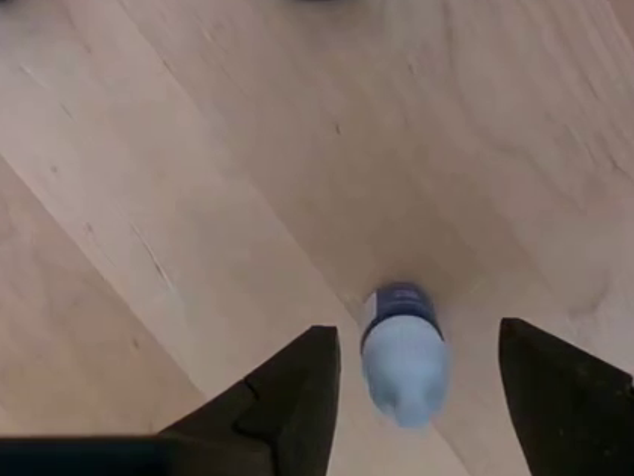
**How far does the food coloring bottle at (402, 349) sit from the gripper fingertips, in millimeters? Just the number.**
15

